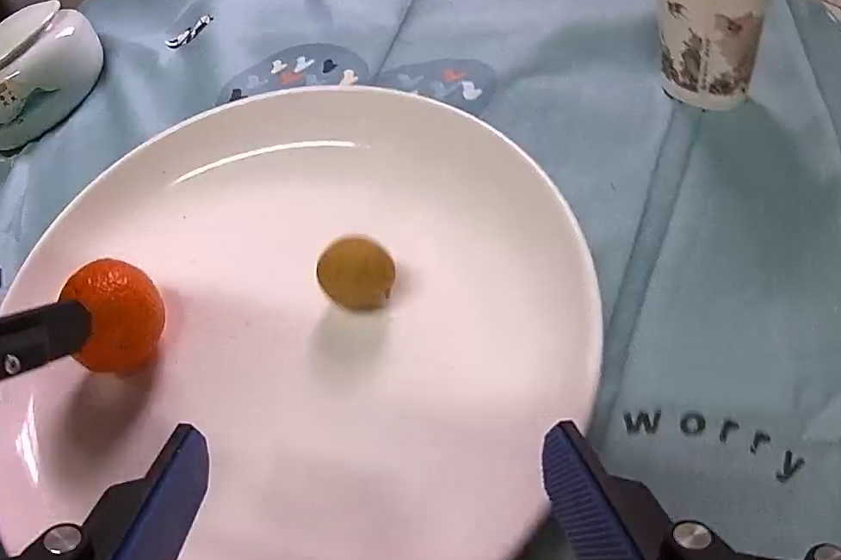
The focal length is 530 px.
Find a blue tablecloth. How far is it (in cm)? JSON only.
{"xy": [774, 248], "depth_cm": 18.0}
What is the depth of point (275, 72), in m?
0.315
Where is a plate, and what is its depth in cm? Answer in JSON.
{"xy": [300, 144], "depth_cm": 25.0}
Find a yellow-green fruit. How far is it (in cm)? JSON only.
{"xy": [356, 273], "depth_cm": 18.9}
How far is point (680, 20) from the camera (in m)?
0.205
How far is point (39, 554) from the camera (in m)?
0.063
